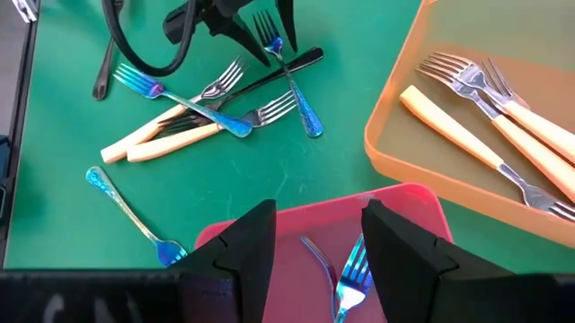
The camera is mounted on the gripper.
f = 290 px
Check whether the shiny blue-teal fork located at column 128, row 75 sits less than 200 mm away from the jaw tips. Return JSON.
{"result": false}

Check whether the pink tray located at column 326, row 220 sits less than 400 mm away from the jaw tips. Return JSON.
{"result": true}

